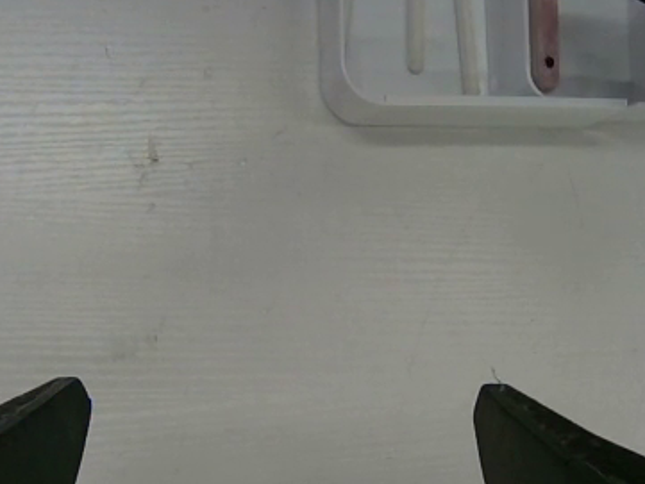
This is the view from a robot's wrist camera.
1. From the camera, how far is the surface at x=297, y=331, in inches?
Approx. 13.1 in.
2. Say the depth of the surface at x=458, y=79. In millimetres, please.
Approx. 354 mm.
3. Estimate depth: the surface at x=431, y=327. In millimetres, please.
Approx. 347 mm.
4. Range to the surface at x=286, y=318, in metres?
Approx. 0.332 m.
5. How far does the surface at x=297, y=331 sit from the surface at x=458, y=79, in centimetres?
Approx. 14.6 cm.
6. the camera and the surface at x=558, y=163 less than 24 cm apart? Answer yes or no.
No.
